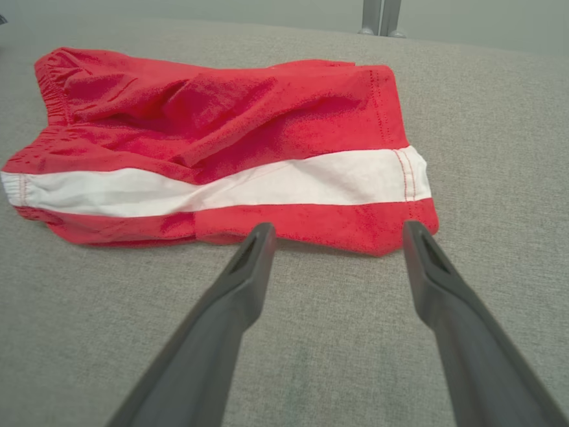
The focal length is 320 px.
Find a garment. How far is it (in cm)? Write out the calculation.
Pixel: (222, 122)
Endpoints: (28, 144), (426, 163)
Apparent span = √((426 - 28)² + (163 - 144)²) = 398 px
Real span ≈ 29.1 cm
Distance from the camera = focal length × real span / apparent span = 320 × 29.1 / 398 = 23.4 cm
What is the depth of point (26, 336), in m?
0.201
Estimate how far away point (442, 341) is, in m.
0.075
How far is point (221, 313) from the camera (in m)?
0.073
